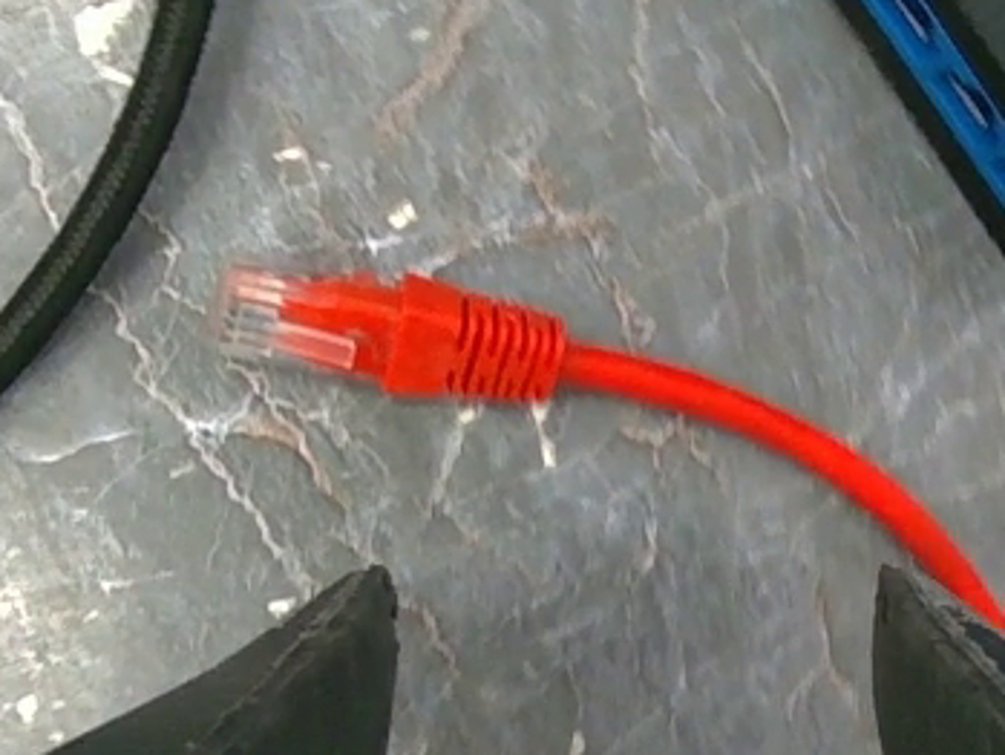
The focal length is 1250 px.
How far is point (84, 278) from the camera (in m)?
0.146
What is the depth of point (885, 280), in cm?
18.2
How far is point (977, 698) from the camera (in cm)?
10.0
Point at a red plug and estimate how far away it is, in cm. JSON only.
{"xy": [416, 335], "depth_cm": 15.2}
